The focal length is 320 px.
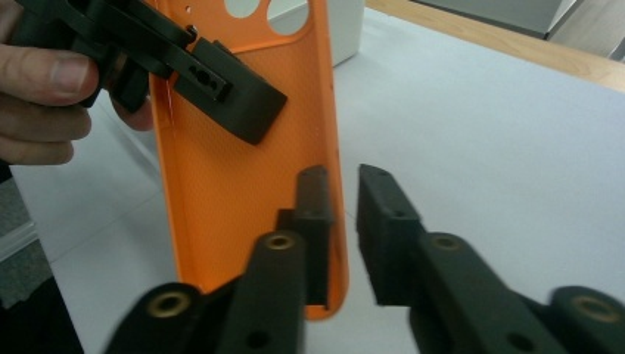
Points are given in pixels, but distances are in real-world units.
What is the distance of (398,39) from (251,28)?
353 mm

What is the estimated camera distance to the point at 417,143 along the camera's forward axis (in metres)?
0.30

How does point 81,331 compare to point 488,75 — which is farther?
point 488,75

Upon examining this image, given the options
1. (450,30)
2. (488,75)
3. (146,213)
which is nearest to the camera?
(146,213)

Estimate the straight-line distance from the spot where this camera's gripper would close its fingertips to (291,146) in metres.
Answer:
0.03

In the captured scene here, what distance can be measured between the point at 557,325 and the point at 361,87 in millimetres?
336

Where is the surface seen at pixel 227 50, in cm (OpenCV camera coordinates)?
(-3.2, -4.9, 12.2)

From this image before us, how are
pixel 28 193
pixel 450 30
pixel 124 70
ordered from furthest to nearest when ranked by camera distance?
pixel 450 30 > pixel 28 193 > pixel 124 70

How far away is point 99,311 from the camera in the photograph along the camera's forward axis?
227 millimetres

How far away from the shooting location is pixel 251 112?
118mm

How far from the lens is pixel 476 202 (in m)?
0.26

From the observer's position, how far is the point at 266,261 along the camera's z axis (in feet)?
0.21

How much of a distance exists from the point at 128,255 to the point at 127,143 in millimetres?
139

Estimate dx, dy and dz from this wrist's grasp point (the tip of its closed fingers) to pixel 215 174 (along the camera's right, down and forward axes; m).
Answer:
(-0.052, -0.010, 0.031)

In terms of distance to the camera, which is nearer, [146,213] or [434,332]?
[434,332]

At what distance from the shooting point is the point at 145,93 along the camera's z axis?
0.473ft

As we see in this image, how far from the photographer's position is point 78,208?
0.29 meters

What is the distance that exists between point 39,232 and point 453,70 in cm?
44.9

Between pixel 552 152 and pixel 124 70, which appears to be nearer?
pixel 124 70

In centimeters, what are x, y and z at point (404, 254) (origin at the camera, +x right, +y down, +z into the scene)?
(2.2, 1.8, 7.7)

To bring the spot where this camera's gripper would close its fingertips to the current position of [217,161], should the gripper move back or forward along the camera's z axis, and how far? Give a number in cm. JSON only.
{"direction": "forward", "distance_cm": 3.0}

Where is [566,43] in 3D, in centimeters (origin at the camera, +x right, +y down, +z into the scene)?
(116.5, -61.2, 144.6)

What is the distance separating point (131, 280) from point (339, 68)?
1.026ft

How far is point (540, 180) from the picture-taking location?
26.5 centimetres

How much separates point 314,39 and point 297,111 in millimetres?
28

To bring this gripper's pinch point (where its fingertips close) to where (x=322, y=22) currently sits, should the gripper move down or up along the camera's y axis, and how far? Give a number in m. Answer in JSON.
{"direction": "up", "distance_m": 0.061}

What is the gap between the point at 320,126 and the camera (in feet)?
0.42
